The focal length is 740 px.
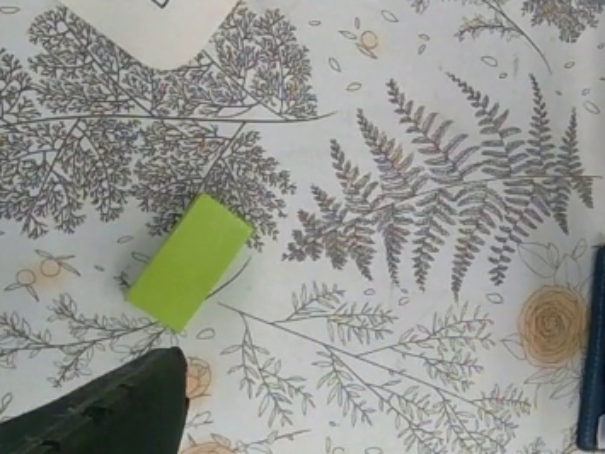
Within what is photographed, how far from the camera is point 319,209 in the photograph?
312 millimetres

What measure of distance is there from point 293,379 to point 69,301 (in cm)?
9.4

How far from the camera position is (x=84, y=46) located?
28.9 cm

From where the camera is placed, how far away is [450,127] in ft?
1.074

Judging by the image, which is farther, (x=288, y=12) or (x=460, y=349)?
(x=460, y=349)

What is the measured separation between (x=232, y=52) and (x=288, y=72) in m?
0.024

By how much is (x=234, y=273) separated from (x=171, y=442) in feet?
0.537

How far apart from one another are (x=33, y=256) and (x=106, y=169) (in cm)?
4.2

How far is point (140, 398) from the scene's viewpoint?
0.408 feet

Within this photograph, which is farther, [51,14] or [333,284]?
[333,284]

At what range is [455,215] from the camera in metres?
0.329

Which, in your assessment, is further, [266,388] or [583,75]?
[583,75]

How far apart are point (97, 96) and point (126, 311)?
82 mm

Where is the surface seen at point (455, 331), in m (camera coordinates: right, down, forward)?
(0.071, 0.048, 0.330)

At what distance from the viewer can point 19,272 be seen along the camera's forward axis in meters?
0.284

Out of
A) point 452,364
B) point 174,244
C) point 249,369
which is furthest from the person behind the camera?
point 452,364

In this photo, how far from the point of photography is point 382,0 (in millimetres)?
318

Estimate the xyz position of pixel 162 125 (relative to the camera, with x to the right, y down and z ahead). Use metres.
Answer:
(-0.052, -0.039, 0.296)

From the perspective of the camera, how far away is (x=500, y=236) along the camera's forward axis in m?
0.334

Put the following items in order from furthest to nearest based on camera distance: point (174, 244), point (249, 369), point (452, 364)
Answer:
point (452, 364), point (249, 369), point (174, 244)

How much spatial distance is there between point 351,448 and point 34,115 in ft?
0.603

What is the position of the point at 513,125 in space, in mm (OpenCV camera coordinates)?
(99, -47, 335)

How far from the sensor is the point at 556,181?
0.342m
